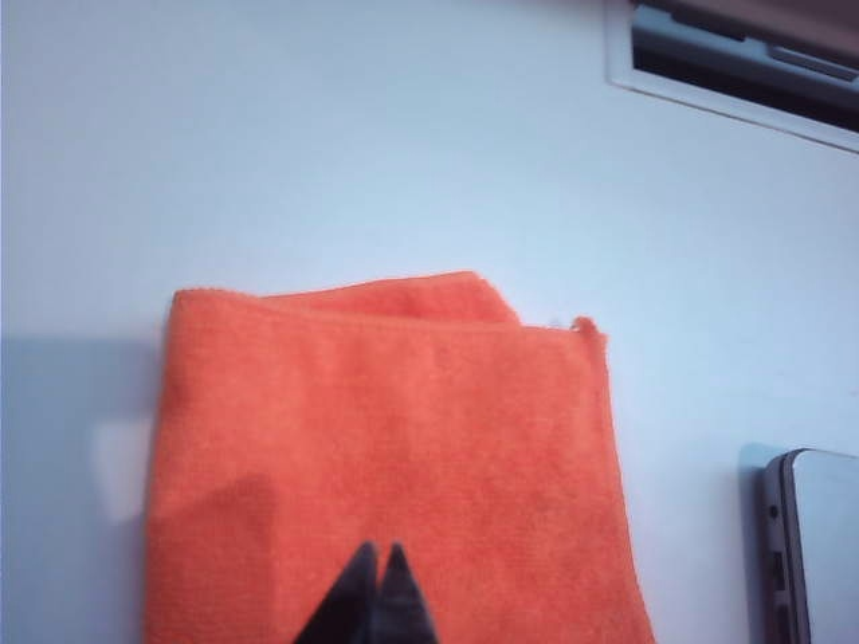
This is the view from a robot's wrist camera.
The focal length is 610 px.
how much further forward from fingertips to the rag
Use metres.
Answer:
0.088 metres
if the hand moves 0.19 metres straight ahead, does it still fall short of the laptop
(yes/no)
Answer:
no
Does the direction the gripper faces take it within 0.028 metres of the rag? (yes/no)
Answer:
no
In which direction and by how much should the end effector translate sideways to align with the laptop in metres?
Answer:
right 0.138 metres
